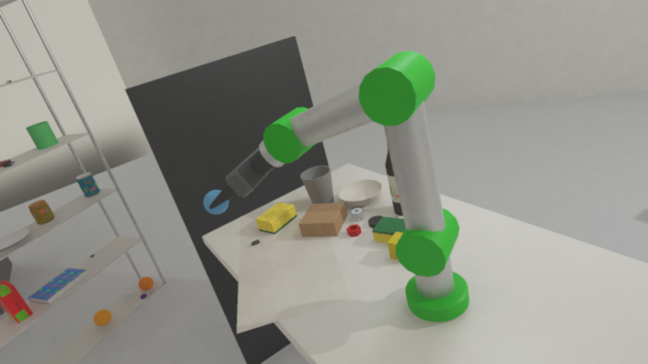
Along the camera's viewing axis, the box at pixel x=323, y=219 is 1.08 metres out.
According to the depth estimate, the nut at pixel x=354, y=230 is 1.04 metres from the camera.
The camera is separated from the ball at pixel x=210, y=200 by 0.94 metres.
